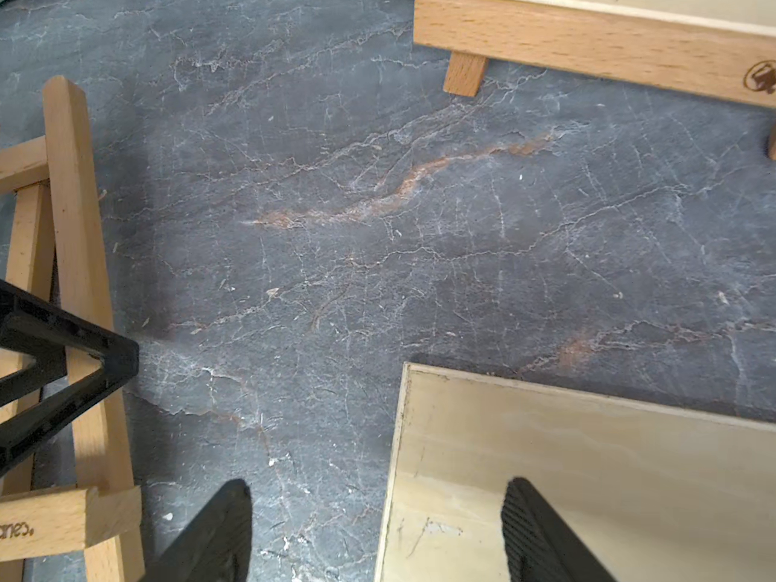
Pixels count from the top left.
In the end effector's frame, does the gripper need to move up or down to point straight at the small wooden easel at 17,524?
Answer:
You'd move down.
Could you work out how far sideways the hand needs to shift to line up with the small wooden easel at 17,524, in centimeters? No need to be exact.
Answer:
Looks like 15 cm to the left.
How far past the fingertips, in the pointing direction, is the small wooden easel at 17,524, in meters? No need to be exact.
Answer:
About 0.04 m.
